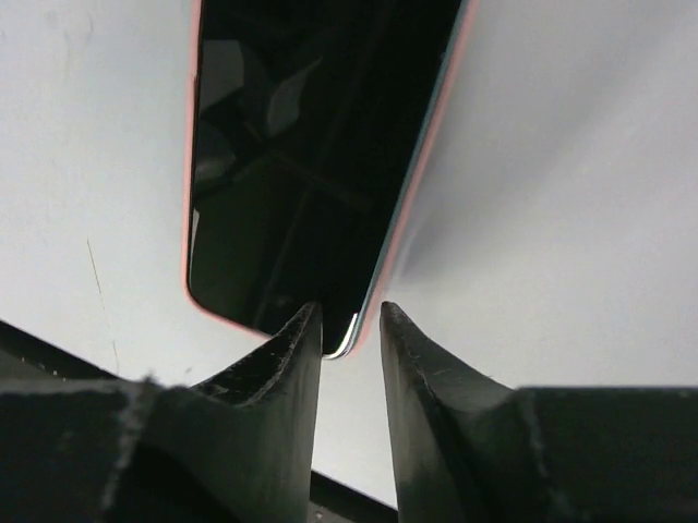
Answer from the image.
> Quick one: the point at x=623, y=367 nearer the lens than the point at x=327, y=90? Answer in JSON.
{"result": false}
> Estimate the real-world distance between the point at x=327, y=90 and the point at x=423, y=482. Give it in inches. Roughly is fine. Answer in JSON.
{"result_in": 4}
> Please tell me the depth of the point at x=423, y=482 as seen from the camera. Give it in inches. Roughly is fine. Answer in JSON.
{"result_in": 3}
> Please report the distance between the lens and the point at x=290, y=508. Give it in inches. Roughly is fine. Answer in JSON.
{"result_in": 3}
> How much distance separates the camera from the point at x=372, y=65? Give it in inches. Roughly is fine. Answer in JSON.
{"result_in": 5}
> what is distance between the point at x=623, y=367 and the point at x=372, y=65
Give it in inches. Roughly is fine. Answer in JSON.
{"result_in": 5}
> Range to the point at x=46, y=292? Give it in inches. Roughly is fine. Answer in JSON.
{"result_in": 8}
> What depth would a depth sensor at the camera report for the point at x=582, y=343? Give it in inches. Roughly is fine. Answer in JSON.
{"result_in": 6}
